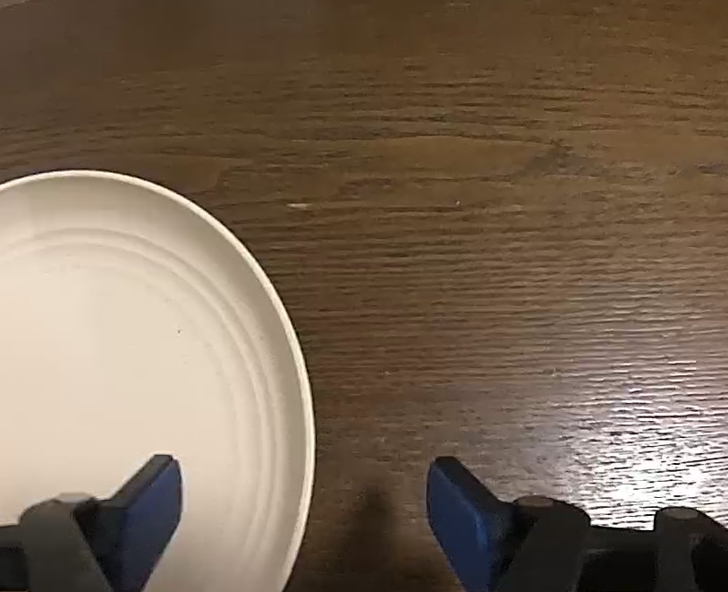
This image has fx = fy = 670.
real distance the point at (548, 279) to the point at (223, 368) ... 114 millimetres
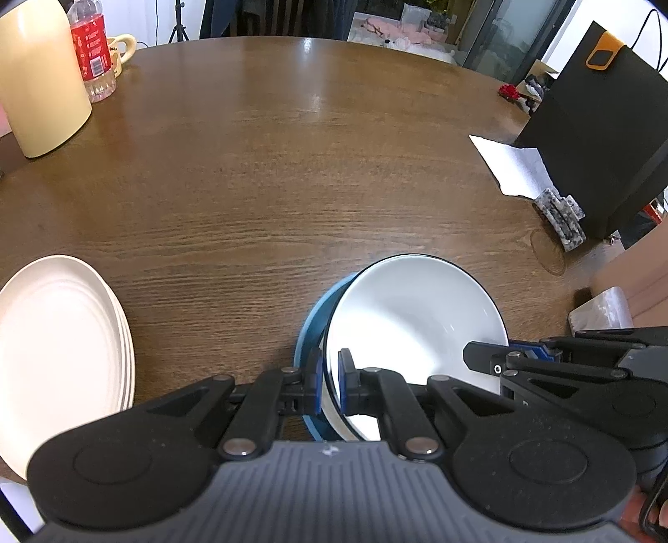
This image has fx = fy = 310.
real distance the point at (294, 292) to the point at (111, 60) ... 508 millimetres
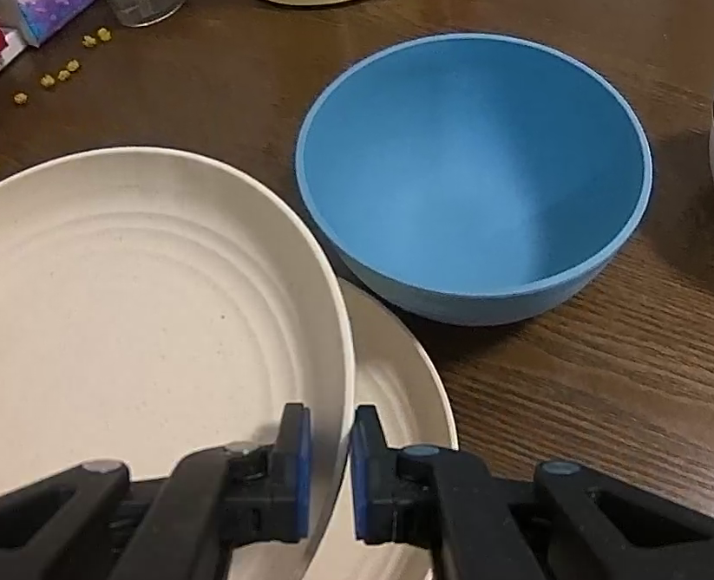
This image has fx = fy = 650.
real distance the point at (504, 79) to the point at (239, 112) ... 176 millimetres
